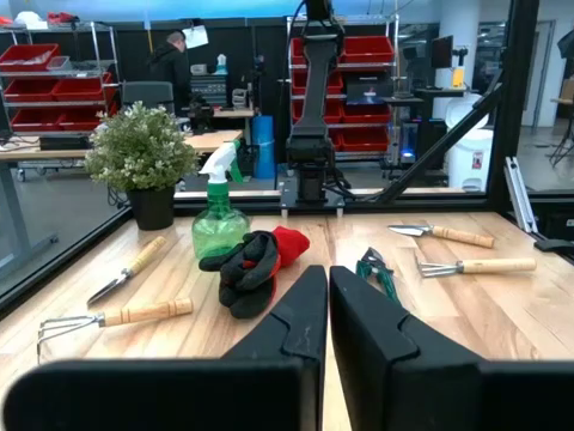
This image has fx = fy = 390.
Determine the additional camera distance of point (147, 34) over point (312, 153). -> The distance from the camera to point (147, 34) minus the distance to point (312, 153) comes out to 395.1cm.
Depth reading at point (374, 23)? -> Point (374, 23) is at a depth of 447.3cm.
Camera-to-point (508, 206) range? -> The camera is separated from point (508, 206) by 72.9cm.
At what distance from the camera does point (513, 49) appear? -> Point (513, 49) lies at roughly 65.5cm from the camera.
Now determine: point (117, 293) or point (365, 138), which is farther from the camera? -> Between point (117, 293) and point (365, 138), the greater distance from the camera belongs to point (365, 138).
